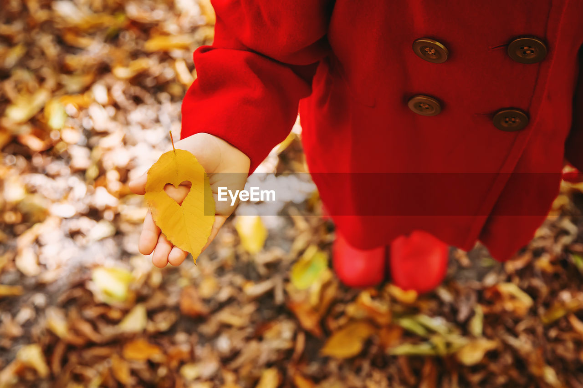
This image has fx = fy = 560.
- measured depth of the dry brown leaf at pixel column 348, row 340: 71.9 centimetres
- range to the yellow autumn leaf at pixel column 192, row 207: 42.2 centimetres
- pixel column 162, row 53 depth beyond pixel column 259, row 81: 52.7 centimetres
- the red rubber boot at pixel column 418, row 261 distance to camera: 73.8 centimetres
